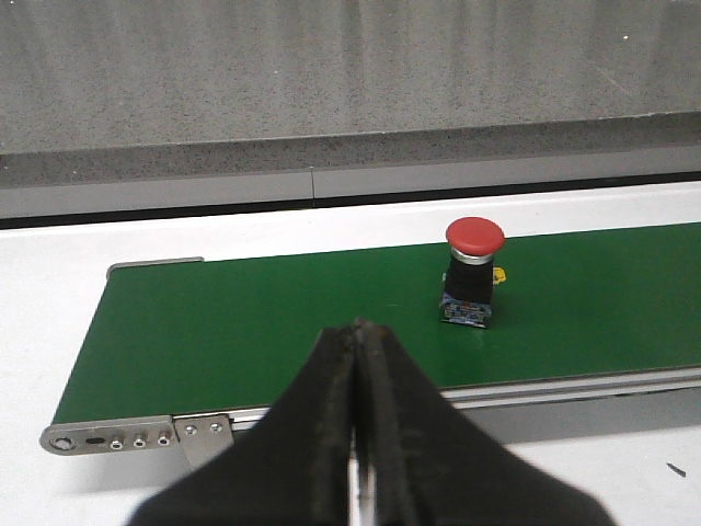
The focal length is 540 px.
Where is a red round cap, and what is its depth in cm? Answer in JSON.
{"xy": [473, 236], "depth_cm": 36.7}
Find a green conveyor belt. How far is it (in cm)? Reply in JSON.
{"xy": [186, 339], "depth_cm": 38.8}
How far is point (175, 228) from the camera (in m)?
0.611
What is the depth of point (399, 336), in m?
0.387
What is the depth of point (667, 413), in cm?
41.0
